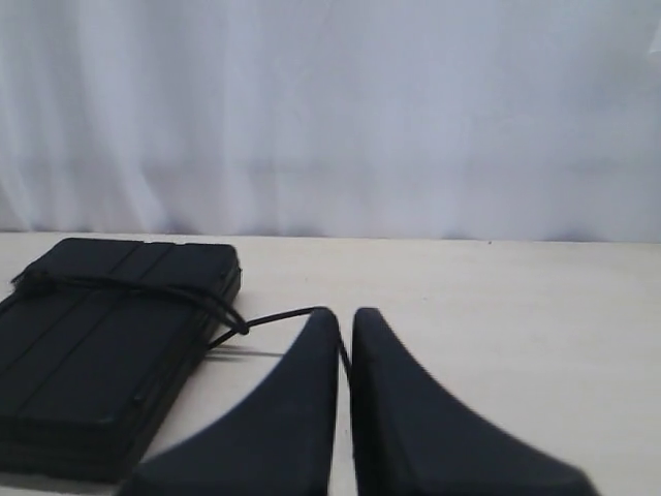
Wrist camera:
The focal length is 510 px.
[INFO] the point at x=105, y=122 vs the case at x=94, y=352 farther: point at x=105, y=122
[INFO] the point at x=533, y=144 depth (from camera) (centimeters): 67
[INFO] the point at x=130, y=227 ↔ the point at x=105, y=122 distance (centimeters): 16
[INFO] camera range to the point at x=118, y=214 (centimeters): 78
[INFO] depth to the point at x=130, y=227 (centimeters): 79
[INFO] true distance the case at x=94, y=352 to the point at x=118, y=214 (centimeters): 41
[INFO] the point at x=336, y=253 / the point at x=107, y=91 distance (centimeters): 39
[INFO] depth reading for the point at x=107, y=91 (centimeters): 71
